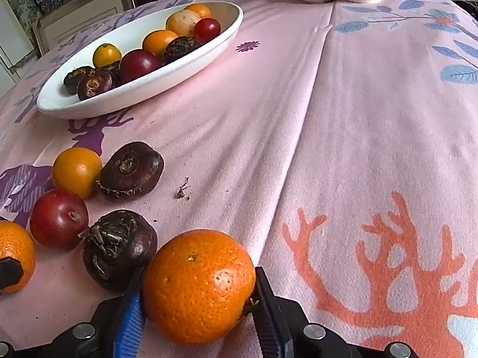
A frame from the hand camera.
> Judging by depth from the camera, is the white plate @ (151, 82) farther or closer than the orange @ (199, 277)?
farther
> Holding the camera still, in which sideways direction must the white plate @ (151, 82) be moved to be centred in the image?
right
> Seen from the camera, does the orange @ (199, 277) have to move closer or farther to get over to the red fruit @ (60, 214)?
farther
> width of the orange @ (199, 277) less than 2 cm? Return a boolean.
false
